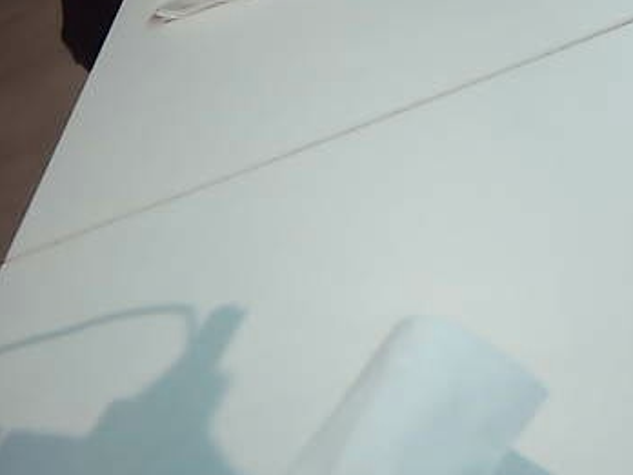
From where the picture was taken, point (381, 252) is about 308 millimeters away.
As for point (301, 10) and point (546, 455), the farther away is point (301, 10).
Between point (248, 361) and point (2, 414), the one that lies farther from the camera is point (2, 414).
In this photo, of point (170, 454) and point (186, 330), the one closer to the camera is point (170, 454).
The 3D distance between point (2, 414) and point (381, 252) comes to 167 millimeters.
